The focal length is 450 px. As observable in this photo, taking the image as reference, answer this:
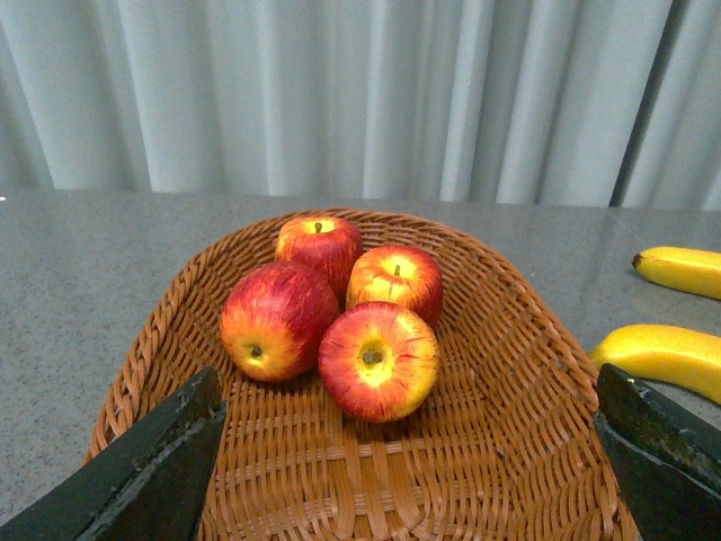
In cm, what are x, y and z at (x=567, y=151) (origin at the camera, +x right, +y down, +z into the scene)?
(29.1, -17.7, 62.9)

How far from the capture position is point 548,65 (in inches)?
21.92

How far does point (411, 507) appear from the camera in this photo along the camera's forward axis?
0.735ft

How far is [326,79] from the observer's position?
23.51 inches

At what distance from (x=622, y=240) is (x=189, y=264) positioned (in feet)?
1.616

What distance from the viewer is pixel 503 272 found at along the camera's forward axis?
320 mm

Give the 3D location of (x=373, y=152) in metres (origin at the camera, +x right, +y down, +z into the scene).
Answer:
(0.018, -0.170, 0.613)

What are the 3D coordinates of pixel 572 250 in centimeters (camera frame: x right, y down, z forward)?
(24.3, -3.0, 51.1)

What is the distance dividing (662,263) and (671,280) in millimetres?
19

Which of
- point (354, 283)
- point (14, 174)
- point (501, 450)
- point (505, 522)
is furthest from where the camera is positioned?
point (14, 174)

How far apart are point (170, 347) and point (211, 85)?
46.2cm

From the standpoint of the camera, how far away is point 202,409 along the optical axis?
0.281ft

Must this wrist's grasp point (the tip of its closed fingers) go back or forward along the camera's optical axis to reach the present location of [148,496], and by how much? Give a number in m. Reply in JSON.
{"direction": "back", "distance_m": 0.032}

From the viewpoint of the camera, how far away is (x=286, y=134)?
597 mm

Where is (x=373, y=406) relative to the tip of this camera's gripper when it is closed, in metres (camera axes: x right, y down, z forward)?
(-0.002, 0.044, 0.128)

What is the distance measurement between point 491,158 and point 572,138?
4.39 inches

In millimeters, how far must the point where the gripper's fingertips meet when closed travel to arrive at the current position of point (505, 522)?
162

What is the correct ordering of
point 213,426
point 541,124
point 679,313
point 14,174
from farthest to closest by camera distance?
point 14,174, point 541,124, point 679,313, point 213,426

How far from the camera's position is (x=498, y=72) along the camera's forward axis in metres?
0.581

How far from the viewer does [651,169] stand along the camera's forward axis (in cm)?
61.9

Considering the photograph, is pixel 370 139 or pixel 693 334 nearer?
pixel 693 334

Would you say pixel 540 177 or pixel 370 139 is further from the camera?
pixel 540 177

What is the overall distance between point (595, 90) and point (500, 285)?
1.358ft

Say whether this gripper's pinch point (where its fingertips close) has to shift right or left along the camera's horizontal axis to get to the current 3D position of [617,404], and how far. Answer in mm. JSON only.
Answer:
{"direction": "right", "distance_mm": 42}

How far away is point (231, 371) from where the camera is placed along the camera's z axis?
0.979 ft

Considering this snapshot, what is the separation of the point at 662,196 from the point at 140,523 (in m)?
0.767

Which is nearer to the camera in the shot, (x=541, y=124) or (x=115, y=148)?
(x=541, y=124)
